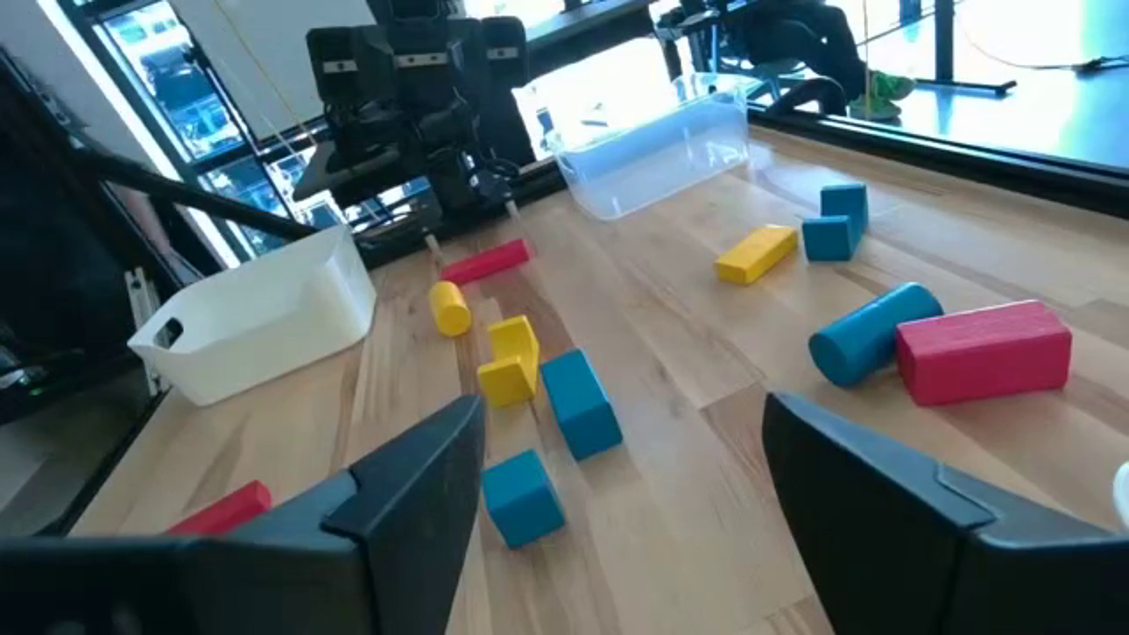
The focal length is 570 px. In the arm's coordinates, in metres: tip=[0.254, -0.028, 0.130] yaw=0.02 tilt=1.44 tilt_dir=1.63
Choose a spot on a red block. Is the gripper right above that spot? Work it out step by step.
Red block: pixel (983, 348)
Where the gripper would land: below the picture
Offset right in the picture ≈ 0.143 m
Offset up in the picture ≈ 0.129 m
Picture right, in the arm's axes = (cos(yaw), sin(yaw)) = (cos(0.02), sin(0.02)) = (1.000, 0.020)
Picture up, in the arm's axes = (-sin(yaw), cos(yaw)) = (-0.020, 1.000)
Move = offset right · picture right + offset up · picture up = 0.143 · (1.000, 0.020) + 0.129 · (-0.020, 1.000) = (0.140, 0.132) m
Goal = tip + move = (0.254, -0.028) + (0.140, 0.132) = (0.394, 0.104) m
Distance to move = √(0.140² + 0.132²) = 0.192 m
Lined up (within 0.02 m)? 0.192 ≥ 0.02, so no
